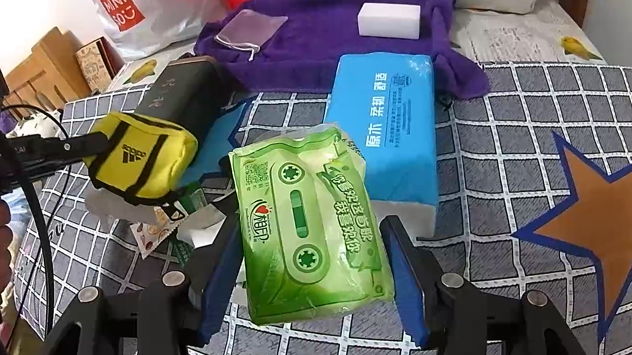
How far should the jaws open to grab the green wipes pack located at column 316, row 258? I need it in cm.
roughly 4.6 centimetres

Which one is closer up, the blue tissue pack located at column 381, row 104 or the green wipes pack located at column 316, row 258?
the green wipes pack

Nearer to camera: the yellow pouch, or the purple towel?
the yellow pouch

